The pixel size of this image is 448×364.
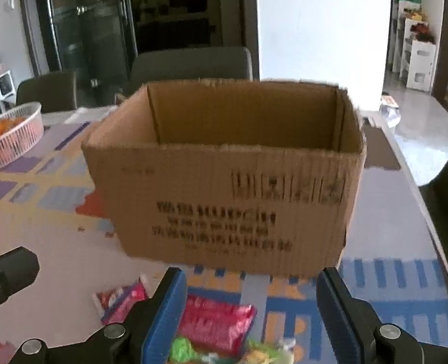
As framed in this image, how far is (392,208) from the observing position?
0.34 m

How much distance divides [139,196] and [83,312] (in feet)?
0.47

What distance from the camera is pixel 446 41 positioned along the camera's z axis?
2299mm

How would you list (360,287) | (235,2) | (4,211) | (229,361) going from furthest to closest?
(235,2) → (4,211) → (360,287) → (229,361)

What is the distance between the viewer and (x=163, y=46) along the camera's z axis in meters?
3.22

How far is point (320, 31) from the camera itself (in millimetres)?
1159

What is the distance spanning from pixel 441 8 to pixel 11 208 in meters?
3.73

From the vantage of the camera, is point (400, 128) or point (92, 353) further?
point (400, 128)

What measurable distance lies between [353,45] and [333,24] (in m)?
0.13

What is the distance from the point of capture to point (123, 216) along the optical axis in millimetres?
278

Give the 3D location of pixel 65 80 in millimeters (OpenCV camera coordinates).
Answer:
(-524, -330, 834)

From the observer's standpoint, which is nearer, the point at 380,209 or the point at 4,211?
the point at 380,209

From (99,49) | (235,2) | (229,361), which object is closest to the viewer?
(229,361)

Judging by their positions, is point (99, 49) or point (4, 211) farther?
point (99, 49)

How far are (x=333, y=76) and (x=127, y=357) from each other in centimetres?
142.1

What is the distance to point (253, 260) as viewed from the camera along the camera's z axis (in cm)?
27.4

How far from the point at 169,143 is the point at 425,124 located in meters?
2.53

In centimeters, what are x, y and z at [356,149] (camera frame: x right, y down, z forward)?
(10.0, -2.5, 21.0)

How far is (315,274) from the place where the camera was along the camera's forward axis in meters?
0.27

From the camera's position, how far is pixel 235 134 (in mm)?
357

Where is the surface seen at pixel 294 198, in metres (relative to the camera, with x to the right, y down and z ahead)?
(0.051, 0.012, 0.214)

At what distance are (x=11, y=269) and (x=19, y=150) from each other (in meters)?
0.64

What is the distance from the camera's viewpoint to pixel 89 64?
1706mm
